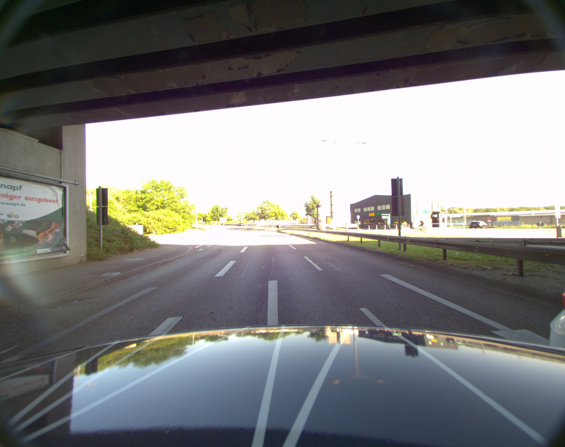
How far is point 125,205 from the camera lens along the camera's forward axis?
51.1 meters

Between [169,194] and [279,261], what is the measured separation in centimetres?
5183

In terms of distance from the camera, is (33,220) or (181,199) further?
(181,199)

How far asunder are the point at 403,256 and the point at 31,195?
13638mm

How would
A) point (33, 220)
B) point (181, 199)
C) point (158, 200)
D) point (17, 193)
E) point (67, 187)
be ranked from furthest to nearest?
point (181, 199), point (158, 200), point (67, 187), point (33, 220), point (17, 193)

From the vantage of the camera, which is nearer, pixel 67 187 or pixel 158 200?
pixel 67 187

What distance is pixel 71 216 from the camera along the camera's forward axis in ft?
25.9

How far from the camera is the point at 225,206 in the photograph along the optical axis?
57.2 meters

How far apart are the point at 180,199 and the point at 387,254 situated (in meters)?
58.5

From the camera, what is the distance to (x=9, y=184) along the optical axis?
19.8 feet

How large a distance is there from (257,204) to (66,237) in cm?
5213

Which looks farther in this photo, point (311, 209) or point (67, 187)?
point (311, 209)

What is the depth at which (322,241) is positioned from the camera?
57.1ft

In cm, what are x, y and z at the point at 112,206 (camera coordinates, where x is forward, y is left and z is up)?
(4342, 3744, 426)

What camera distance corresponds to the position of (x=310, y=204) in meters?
54.8

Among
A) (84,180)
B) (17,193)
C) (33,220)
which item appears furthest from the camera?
(84,180)

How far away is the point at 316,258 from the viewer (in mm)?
9443

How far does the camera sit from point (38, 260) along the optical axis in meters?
6.72

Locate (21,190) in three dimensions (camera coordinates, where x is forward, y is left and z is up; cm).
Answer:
(634, 837, 113)

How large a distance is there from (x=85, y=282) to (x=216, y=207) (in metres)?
52.5

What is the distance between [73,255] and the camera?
7944 mm

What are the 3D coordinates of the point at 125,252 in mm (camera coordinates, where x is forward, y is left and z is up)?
(11079, 8839, -1491)

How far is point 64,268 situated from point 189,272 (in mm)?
4784
